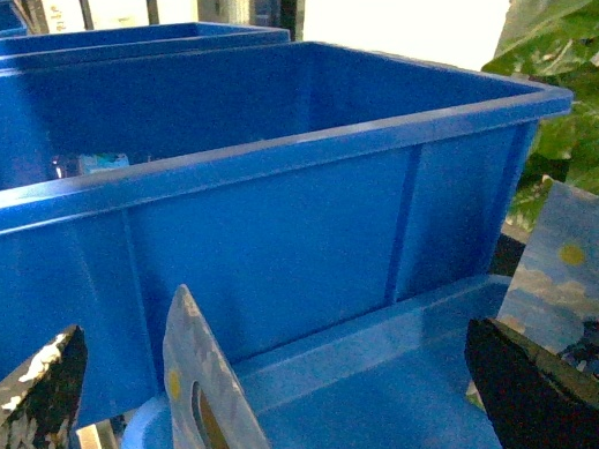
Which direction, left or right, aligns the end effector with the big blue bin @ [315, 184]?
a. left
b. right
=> b
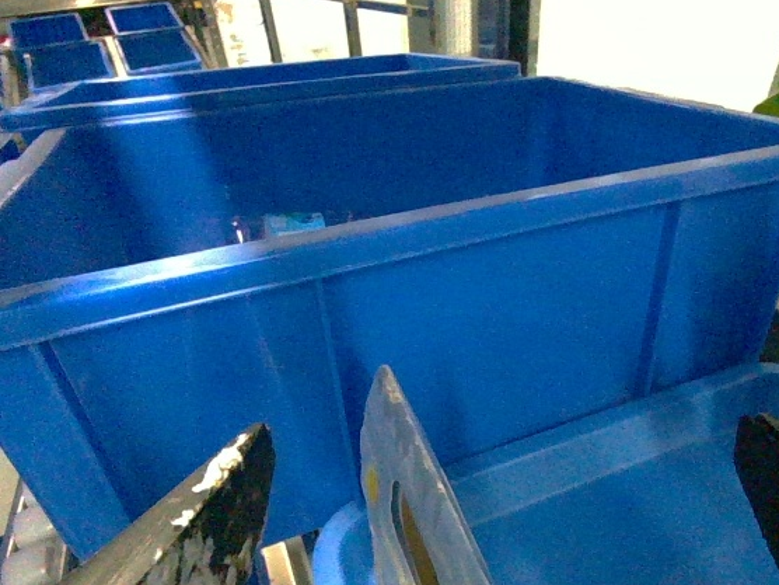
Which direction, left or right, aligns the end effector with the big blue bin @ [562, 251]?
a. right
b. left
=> a
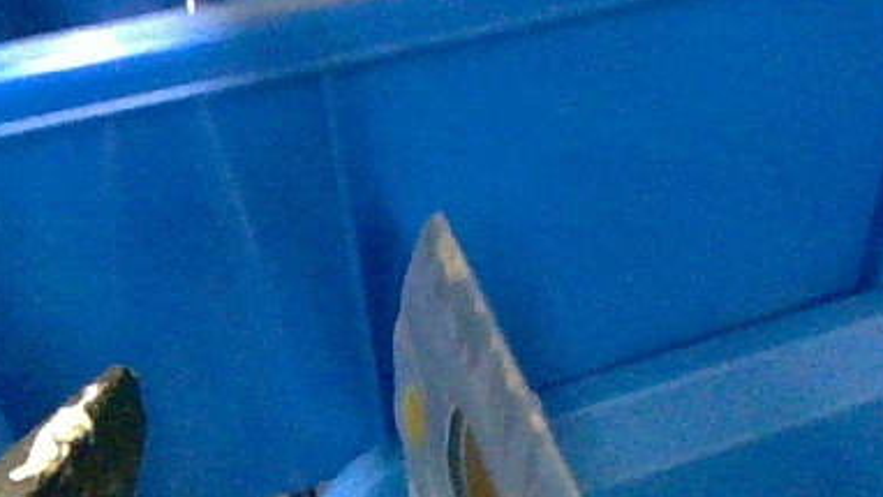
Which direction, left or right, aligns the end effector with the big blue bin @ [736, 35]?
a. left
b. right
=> b
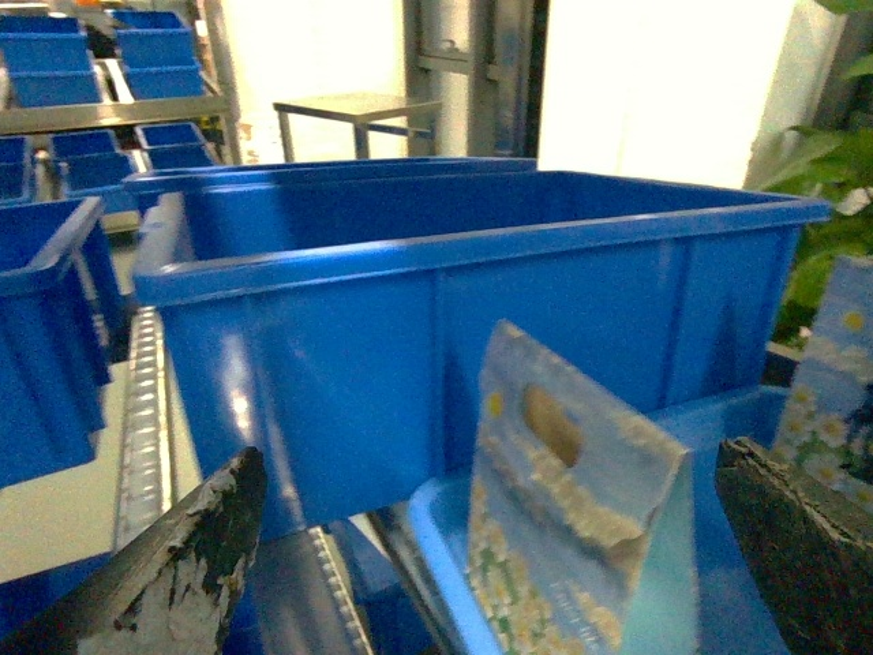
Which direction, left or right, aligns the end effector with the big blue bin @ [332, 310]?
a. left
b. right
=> a
